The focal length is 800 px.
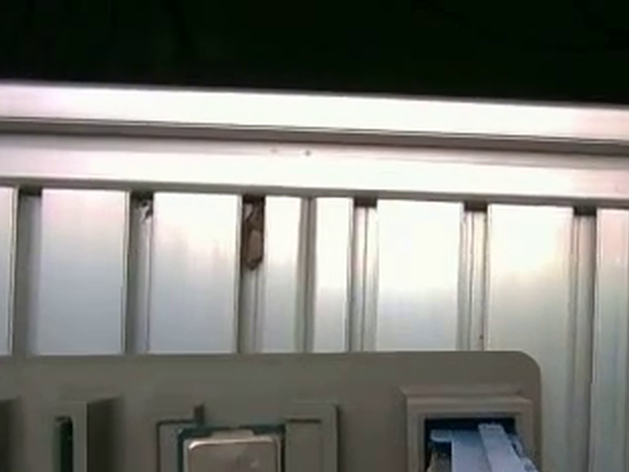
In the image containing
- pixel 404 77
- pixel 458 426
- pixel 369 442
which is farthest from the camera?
pixel 404 77

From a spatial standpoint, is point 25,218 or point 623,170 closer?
point 623,170

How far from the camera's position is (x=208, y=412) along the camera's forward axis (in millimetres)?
278

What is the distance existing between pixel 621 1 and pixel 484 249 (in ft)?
3.323

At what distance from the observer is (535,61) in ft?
3.797

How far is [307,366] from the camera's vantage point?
0.280 meters

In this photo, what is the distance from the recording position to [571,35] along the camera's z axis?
1.156 metres

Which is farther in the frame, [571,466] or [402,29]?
[402,29]

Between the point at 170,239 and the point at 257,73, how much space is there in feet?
3.076

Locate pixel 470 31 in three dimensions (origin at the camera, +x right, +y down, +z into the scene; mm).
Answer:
(229, -296, 1174)

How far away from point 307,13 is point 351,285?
0.976 meters

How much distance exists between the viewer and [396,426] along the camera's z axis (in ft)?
0.892

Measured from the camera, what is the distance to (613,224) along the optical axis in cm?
28.1

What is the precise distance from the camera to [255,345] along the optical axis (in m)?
0.291

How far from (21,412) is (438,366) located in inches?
5.73

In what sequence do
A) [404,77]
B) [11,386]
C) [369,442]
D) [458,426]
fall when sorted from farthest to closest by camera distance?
1. [404,77]
2. [11,386]
3. [369,442]
4. [458,426]

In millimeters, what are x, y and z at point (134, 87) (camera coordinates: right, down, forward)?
(-63, -52, 306)

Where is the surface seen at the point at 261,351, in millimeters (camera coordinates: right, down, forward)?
(-19, 42, 290)

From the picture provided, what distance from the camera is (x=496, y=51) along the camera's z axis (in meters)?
1.166

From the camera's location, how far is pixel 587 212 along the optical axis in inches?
11.19

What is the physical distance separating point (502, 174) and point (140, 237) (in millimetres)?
133

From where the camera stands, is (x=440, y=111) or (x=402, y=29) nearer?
(x=440, y=111)

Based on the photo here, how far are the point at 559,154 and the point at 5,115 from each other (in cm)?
19.8
